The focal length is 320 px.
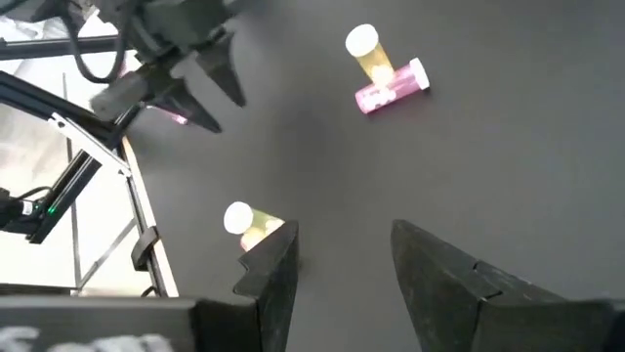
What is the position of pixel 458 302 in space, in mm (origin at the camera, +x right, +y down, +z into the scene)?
(30, 26, 65)

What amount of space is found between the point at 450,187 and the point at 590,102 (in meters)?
0.105

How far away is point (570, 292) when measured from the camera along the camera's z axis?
18.6 centimetres

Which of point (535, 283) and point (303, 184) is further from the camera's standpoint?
point (303, 184)

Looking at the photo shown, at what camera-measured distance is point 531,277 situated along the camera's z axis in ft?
0.650

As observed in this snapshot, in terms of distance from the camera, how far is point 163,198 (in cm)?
44.7

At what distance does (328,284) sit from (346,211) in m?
0.064

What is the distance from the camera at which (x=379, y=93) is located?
0.952 ft

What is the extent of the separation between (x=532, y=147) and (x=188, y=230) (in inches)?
14.37

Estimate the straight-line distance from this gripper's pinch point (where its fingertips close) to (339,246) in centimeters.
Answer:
17.3

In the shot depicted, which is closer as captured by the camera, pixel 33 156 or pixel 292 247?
pixel 292 247

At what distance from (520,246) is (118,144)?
0.634 meters

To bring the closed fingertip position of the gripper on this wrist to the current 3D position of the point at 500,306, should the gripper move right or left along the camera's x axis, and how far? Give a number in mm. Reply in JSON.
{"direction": "right", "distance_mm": 21}

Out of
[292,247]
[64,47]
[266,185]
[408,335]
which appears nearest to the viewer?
[292,247]

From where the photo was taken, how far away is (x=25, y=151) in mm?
3463

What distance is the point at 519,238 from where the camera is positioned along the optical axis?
0.684 ft

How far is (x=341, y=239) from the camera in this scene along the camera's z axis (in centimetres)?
27.8

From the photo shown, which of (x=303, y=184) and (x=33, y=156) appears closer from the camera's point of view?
(x=303, y=184)

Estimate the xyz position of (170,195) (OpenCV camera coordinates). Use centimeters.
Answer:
(-20.0, 2.4, 43.9)

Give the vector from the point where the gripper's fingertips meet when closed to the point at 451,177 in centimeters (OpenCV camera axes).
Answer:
(9.6, -1.9, 13.6)

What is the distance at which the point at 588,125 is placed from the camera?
209mm

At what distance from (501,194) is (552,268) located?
0.055 meters

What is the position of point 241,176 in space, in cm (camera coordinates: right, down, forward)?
(-8.5, -0.2, 37.5)

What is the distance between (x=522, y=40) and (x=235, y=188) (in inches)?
12.25

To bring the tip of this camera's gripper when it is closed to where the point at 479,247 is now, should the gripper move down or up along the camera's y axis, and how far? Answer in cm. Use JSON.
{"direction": "down", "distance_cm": 3.0}

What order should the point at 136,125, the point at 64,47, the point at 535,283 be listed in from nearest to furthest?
the point at 535,283 < the point at 64,47 < the point at 136,125

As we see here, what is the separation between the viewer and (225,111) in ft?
1.433
